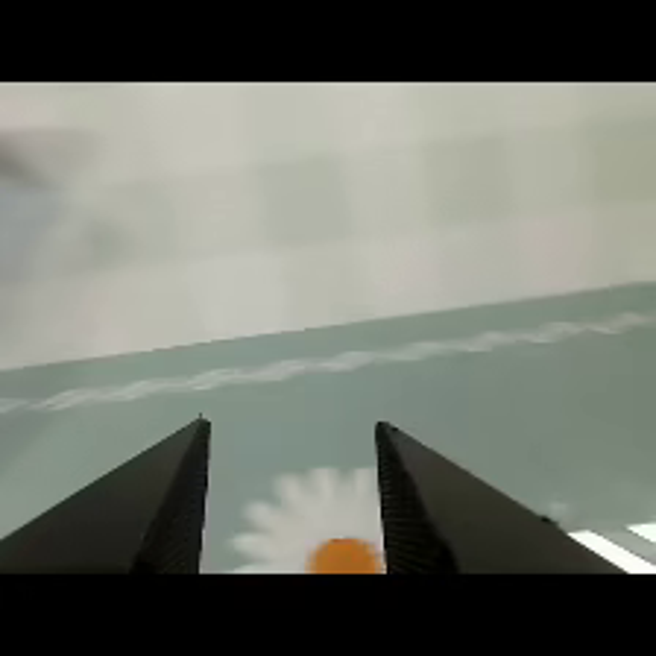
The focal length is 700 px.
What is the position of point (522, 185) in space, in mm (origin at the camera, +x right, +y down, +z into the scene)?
(102, -73, 332)

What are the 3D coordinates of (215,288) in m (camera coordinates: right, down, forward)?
(-0.042, -0.024, 0.329)

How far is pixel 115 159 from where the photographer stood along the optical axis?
30.8 centimetres

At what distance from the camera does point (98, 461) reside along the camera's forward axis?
0.345 meters

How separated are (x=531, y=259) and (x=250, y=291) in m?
0.137

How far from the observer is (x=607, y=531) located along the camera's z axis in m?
0.381

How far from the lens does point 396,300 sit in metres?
0.340

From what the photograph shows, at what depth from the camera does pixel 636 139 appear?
0.333 meters

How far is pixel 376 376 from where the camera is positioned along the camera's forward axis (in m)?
0.349

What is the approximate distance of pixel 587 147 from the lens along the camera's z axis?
33.1 cm

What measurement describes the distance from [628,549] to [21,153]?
1.197ft

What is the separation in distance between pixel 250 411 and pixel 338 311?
66mm

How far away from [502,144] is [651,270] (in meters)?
0.101

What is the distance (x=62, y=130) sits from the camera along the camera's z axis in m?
0.301

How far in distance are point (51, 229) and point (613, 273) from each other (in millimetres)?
268

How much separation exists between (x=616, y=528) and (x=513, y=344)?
0.402 feet

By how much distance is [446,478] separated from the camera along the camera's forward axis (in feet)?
0.303

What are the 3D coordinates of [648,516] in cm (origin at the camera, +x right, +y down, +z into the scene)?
(18.6, 9.6, 38.1)
